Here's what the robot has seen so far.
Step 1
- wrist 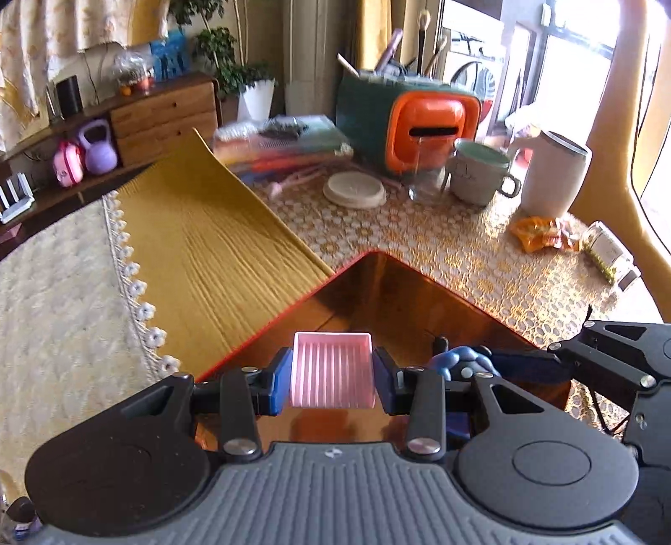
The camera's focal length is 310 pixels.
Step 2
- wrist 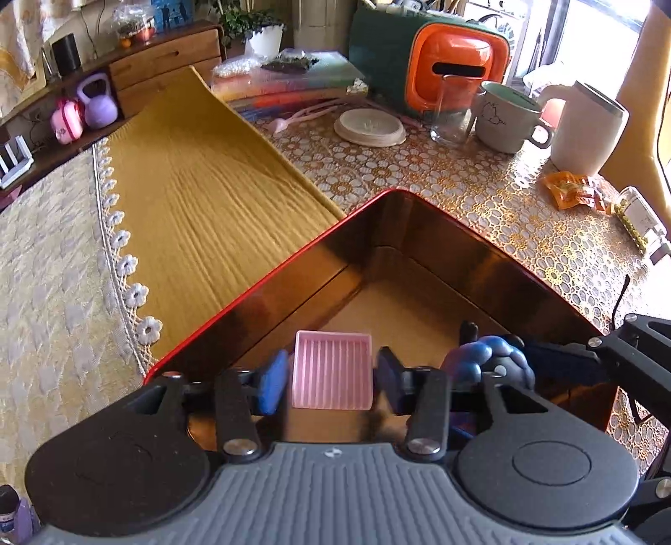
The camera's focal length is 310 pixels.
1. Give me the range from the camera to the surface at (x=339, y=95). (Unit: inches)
14.3 inches.
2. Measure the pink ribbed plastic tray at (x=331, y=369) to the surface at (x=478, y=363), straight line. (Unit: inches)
3.1 inches.
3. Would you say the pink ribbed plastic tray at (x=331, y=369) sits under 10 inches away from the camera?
Yes.
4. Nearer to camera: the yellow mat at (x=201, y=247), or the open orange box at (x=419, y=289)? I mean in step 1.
The open orange box.
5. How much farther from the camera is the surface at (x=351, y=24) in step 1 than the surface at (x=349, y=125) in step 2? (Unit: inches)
29.9 inches.
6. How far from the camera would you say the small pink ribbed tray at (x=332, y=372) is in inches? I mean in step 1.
5.4 inches.
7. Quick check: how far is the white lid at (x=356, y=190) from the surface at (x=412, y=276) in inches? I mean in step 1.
8.3 inches.
